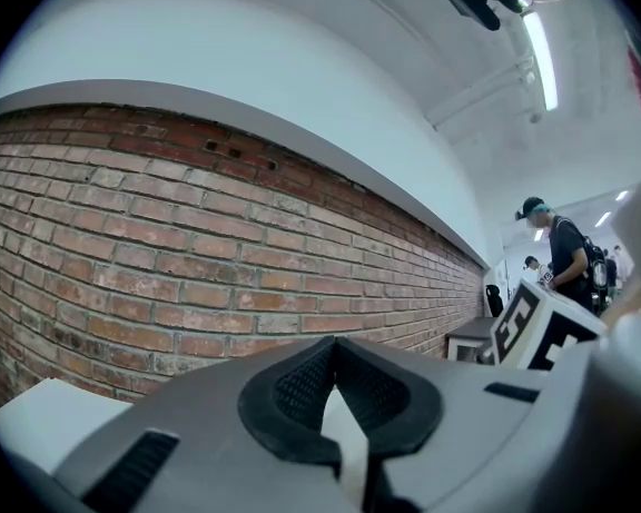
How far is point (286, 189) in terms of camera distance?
519 mm

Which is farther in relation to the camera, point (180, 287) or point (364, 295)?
point (364, 295)

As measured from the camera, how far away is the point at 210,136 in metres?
0.41

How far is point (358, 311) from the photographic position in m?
0.58

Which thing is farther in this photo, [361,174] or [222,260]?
[361,174]

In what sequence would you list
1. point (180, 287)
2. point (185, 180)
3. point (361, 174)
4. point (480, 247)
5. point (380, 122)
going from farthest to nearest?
point (480, 247) > point (380, 122) > point (361, 174) > point (185, 180) > point (180, 287)

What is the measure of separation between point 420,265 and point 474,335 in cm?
70.0

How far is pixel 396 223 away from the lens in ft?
2.65

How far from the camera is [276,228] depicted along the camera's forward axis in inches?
18.98

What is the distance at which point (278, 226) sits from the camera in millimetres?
486

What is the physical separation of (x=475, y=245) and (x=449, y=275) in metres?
0.65

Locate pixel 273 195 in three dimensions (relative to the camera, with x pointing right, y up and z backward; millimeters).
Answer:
(-146, 187, -494)

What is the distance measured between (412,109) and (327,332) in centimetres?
189.7

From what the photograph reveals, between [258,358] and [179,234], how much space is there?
1.411 feet

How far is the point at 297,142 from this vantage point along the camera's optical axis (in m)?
0.47

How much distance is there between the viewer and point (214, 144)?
416 mm

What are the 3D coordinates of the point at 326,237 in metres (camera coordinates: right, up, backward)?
(0.020, 0.064, -0.568)

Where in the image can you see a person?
[566,248]
